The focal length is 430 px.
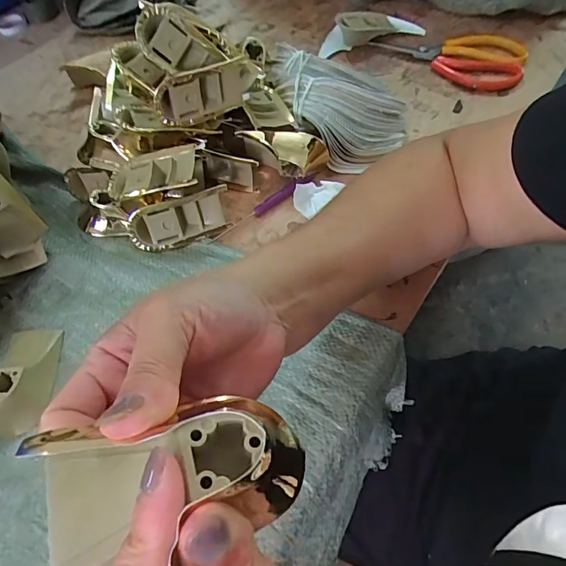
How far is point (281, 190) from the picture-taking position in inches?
16.89

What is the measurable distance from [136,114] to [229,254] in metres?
0.15

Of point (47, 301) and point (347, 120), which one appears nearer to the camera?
point (47, 301)

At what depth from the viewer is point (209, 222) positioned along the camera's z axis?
0.41 metres

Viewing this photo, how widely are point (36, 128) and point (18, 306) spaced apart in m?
0.28

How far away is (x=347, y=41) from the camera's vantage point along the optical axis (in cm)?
57.9

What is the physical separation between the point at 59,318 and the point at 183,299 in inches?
9.29

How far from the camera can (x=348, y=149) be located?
442 mm

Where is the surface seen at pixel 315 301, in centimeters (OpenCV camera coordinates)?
(1.9, 1.1, 25.1)

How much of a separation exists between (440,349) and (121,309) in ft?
3.08

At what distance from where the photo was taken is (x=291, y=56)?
47.0cm

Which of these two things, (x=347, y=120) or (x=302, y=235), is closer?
(x=302, y=235)

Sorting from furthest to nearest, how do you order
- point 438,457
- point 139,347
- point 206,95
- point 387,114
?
point 387,114
point 206,95
point 438,457
point 139,347

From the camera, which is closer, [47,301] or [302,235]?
[302,235]

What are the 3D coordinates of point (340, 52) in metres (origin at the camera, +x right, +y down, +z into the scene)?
(0.078, -0.312, 0.588)

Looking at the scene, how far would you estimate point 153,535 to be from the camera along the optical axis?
122 mm

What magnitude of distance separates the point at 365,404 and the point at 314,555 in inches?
4.72

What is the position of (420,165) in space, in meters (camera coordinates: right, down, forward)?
(0.099, -0.084, 0.312)

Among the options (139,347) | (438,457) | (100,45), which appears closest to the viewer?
(139,347)

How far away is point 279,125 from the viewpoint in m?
0.42

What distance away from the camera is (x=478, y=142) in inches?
12.65

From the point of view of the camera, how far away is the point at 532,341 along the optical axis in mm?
1099

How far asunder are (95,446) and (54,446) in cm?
1.4
